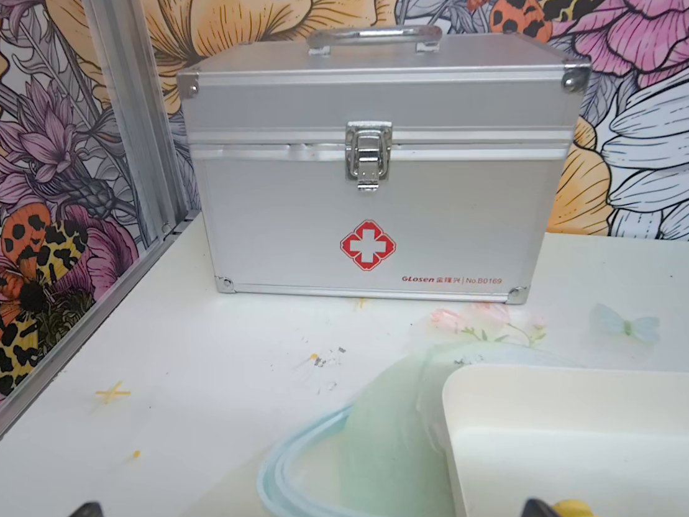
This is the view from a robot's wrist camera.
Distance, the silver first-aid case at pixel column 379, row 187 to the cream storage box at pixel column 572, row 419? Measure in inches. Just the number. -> 6.9
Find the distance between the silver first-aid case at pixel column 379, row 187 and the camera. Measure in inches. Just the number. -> 11.5
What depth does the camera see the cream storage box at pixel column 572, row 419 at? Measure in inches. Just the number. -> 9.5
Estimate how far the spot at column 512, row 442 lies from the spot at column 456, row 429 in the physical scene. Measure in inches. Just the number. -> 1.2
